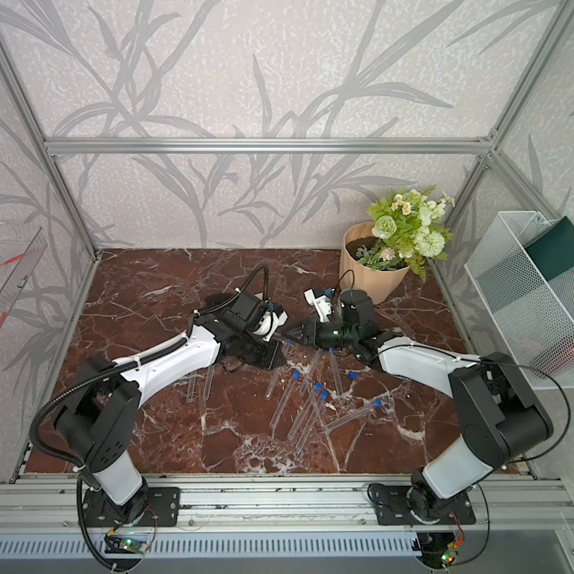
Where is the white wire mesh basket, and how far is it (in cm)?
(506, 278), 99.2 cm
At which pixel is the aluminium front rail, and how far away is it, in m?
(306, 505), 0.766 m
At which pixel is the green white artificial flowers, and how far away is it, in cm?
(402, 241), 88.2 cm
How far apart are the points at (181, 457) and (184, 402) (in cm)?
12.6
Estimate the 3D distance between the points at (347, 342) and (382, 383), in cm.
24.5
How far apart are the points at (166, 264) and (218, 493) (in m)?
0.70
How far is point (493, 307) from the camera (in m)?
0.82
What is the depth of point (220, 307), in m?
0.70
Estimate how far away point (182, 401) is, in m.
0.90
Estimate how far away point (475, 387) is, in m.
0.47
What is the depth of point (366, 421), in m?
0.87
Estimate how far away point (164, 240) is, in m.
1.24
